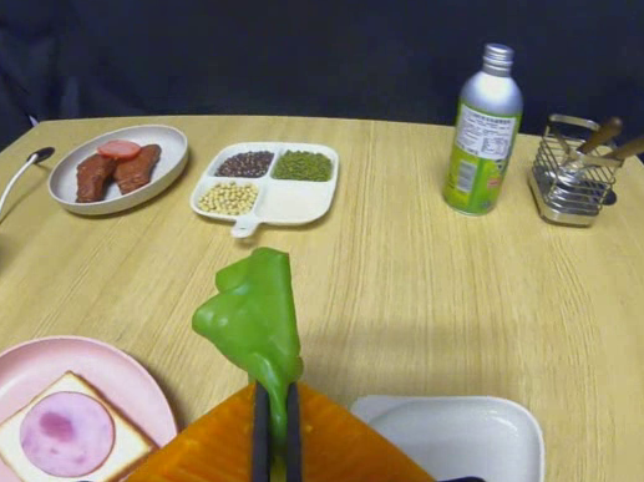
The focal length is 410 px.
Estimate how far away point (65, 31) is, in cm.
80.3
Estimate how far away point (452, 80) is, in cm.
58.6
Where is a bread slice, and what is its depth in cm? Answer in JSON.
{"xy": [132, 446], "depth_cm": 21.5}
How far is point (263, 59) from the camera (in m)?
0.685
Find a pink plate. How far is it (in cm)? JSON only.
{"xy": [21, 371], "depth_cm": 26.4}
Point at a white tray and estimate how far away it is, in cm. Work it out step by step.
Position in the image: (293, 201)
Edge pixels: (191, 192), (336, 186)
Apparent span = √((336 − 191)² + (192 − 186)²) = 145 px
True span ≈ 16.6 cm
Depth = focal length × true span / apparent span = 410 × 16.6 / 145 = 46.9 cm
